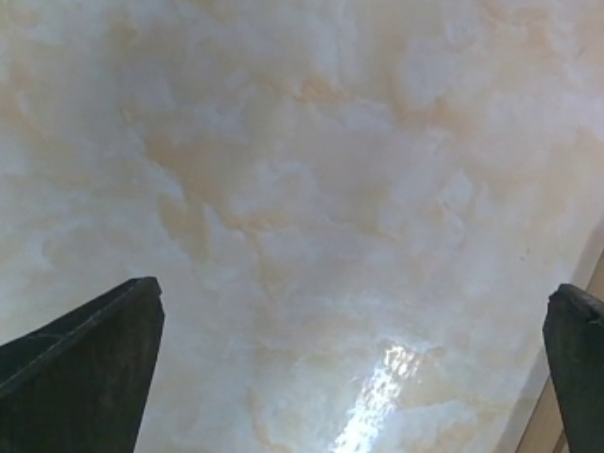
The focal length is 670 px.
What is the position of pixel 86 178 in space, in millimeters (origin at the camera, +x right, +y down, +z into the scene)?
(-79, -18, 249)

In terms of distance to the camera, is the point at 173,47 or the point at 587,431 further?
the point at 173,47

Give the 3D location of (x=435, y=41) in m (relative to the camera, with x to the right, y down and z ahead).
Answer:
(0.056, -0.077, 0.275)

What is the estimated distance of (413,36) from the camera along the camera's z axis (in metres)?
0.273

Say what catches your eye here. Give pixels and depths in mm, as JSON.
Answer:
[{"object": "bench", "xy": [302, 62], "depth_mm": 264}]

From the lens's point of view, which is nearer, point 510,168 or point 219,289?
point 219,289

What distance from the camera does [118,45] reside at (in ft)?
0.817

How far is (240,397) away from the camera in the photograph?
0.266m

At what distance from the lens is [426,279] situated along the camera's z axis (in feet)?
0.918

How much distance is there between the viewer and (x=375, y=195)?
27.3cm

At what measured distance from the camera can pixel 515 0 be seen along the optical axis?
281 millimetres

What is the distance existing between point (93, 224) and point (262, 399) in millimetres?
94

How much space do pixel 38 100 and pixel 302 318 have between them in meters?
0.128

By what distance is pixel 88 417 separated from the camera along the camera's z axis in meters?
0.113

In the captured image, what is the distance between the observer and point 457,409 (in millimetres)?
286

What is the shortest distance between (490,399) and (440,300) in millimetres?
51

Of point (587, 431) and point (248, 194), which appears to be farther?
point (248, 194)

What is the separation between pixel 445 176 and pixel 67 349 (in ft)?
0.664
